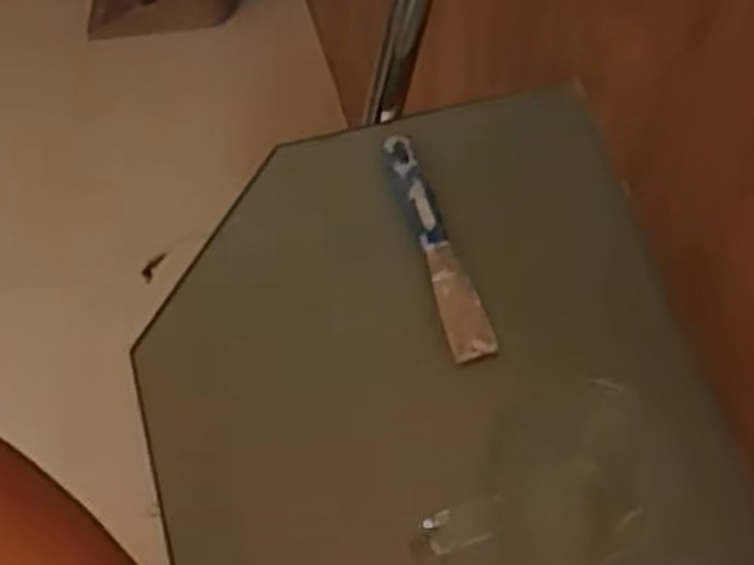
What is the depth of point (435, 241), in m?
0.555
